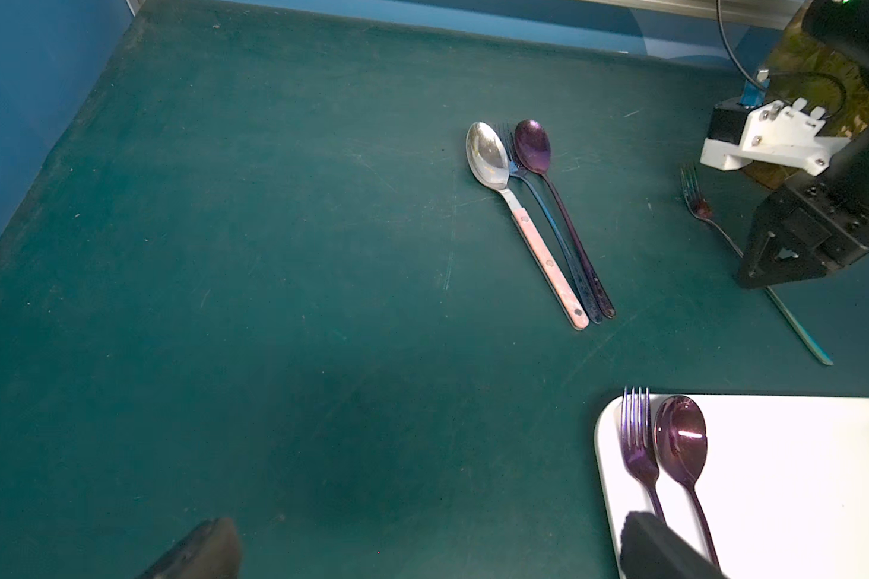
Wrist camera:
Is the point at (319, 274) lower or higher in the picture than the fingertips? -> The point at (319, 274) is higher in the picture.
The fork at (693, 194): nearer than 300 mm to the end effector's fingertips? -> No.
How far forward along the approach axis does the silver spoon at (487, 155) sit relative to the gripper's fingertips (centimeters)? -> Something like 32 cm.
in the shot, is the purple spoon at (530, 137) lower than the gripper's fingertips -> No.
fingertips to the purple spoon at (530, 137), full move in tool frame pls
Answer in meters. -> Shift 0.10 m right, 0.04 m up and 0.34 m forward.
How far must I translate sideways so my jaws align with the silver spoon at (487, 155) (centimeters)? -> Should be 5 cm right.
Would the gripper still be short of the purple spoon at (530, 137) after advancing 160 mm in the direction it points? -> Yes.
